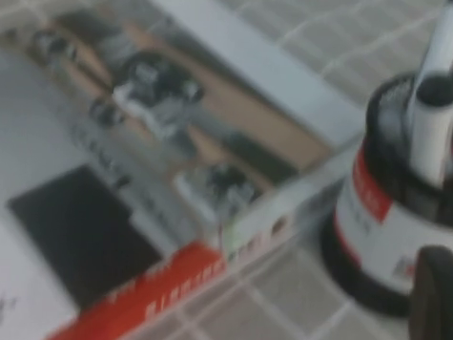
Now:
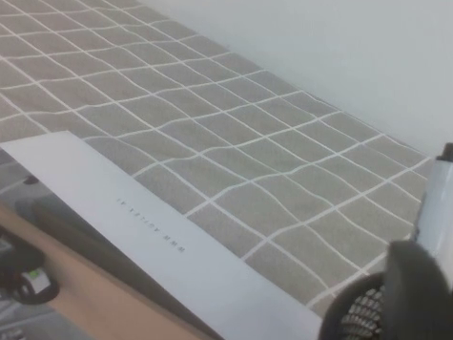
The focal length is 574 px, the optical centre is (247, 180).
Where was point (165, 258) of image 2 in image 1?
[266, 73]
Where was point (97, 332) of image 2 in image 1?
[231, 117]
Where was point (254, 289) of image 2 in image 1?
[327, 93]
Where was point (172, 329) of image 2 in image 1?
[276, 117]
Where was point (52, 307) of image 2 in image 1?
[202, 102]
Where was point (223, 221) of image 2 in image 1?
[303, 48]
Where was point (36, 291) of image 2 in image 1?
[192, 94]
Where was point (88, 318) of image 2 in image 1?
[224, 109]
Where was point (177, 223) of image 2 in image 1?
[272, 49]
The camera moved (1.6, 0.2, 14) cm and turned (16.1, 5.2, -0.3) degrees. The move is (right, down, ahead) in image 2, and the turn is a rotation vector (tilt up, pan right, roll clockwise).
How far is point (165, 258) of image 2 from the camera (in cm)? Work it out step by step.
In image 1: (266, 73)
Lens distortion: small
Without the rotation = (266, 73) rotated by (-16.1, -5.2, 0.3) degrees = (214, 236)
Disparity in x = 214 - 165 = 49 px
Pixels from centre = 214 - 247 = -33 px
Depth = (focal length * move right - pixels from centre * move ahead) / disparity = (574 * 1.6 - (-33) * 14) / 49 = (918.4 - (-462)) / 49 = 1380.4 / 49 = 28.2 cm
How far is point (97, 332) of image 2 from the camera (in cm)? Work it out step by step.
In image 1: (231, 117)
Lens distortion: small
Without the rotation = (231, 117) rotated by (-16.1, -5.2, 0.3) degrees = (178, 280)
Disparity in x = 178 - 97 = 81 px
Pixels from centre = 178 - 247 = -69 px
Depth = (focal length * move right - pixels from centre * move ahead) / disparity = (574 * 1.6 - (-69) * 14) / 81 = (918.4 - (-966)) / 81 = 1884.4 / 81 = 23.3 cm
